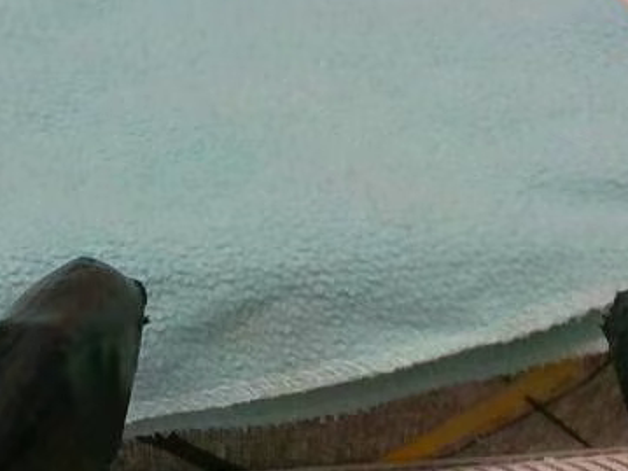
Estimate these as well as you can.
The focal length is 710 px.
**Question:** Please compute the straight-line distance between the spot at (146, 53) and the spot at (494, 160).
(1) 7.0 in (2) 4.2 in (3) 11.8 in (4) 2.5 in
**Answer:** 2

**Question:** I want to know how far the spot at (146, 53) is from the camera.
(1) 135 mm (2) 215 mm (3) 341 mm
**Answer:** 2

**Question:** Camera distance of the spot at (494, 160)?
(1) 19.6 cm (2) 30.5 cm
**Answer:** 1

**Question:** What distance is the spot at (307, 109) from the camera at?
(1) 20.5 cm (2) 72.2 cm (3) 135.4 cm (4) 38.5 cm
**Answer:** 1

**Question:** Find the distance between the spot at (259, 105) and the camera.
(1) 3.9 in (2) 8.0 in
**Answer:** 2

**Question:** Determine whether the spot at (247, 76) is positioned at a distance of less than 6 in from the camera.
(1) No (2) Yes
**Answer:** 1

